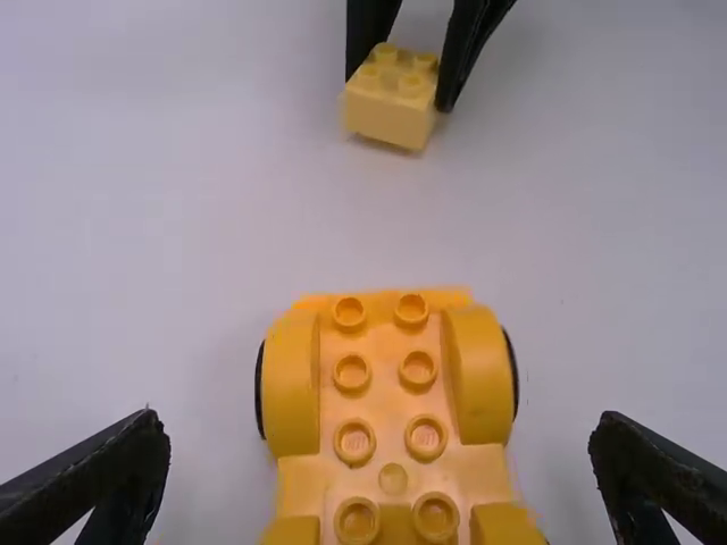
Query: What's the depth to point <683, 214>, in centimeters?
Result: 16.1 centimeters.
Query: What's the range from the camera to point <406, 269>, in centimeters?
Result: 14.9 centimeters.
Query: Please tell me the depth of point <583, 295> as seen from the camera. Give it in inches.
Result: 5.6 inches.
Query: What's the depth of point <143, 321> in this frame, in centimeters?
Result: 14.0 centimeters.
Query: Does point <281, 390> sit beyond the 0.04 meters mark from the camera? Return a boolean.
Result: True
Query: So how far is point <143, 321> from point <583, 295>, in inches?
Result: 5.6 inches.
